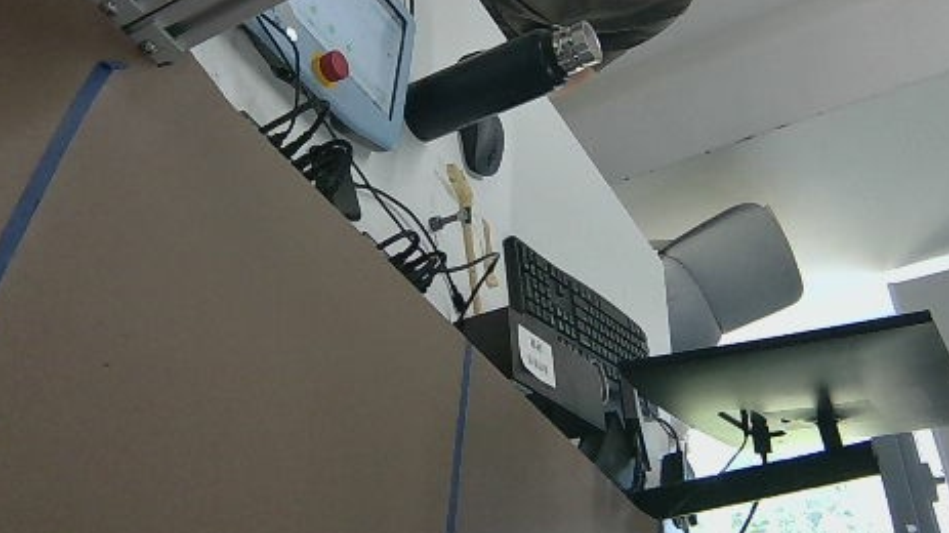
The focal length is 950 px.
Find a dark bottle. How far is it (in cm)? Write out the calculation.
Location: (531, 64)
Edge pixels: (489, 50), (512, 105)
Size in the image = √((512 - 489)² + (105 - 50)²) = 60 px
Physical size ≈ 6.5 cm
Distance = focal length · physical size / size in the image = 950 · 6.5 / 60 = 102.9 cm
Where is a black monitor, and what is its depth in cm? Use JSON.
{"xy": [831, 386], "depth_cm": 105.9}
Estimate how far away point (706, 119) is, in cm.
242.9
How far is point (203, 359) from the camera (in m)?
0.541
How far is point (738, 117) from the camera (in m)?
2.379
